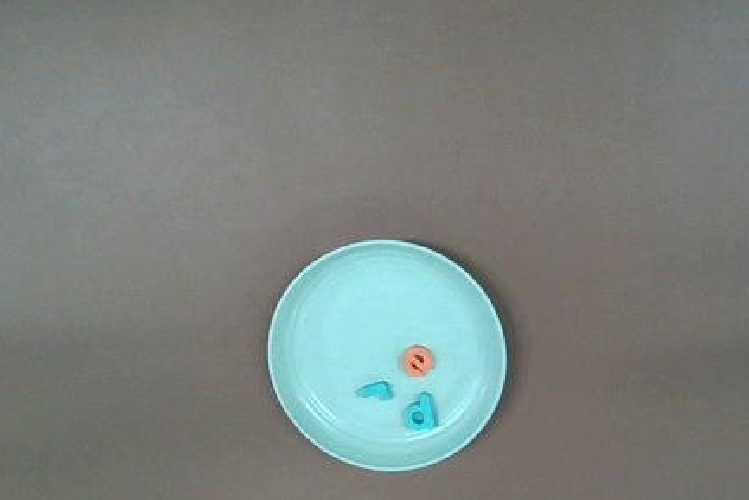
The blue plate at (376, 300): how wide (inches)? About 7.8 in
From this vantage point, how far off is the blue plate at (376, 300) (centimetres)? About 56.4 cm
